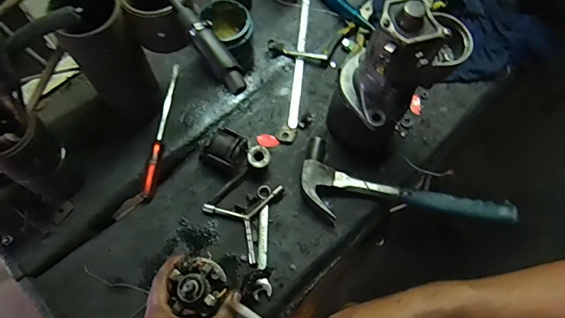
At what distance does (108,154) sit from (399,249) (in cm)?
108.0

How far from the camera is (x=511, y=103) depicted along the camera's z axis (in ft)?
5.249

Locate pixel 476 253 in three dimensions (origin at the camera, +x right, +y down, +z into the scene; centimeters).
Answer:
(64.4, 31.2, 138.7)

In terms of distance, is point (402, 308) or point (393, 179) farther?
point (393, 179)

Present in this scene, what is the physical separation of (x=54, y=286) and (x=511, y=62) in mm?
838

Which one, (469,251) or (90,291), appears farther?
(469,251)

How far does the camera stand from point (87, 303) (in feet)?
1.936

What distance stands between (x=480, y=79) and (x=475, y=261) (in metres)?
0.876

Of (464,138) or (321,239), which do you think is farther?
(464,138)

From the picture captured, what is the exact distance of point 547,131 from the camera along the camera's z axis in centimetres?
164.3

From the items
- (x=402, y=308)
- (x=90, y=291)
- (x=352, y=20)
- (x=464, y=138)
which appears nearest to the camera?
(x=402, y=308)

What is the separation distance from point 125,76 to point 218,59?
19.7cm

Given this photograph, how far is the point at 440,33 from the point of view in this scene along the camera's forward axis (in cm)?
44.7

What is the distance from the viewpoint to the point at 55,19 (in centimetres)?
40.9

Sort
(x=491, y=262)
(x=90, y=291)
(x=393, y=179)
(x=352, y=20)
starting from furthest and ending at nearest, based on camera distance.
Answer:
(x=491, y=262)
(x=352, y=20)
(x=393, y=179)
(x=90, y=291)

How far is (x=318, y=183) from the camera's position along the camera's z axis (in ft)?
2.105

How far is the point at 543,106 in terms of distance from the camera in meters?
1.553

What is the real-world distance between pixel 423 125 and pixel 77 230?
58.5 cm

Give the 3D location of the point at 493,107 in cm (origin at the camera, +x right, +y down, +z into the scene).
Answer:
(85.3, -20.9, 165.2)

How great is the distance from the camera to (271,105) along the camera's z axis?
706 mm

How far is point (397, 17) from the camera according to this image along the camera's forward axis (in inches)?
17.79

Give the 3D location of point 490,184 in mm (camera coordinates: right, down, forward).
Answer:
(988, 117, 1968)

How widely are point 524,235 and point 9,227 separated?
1.399 m
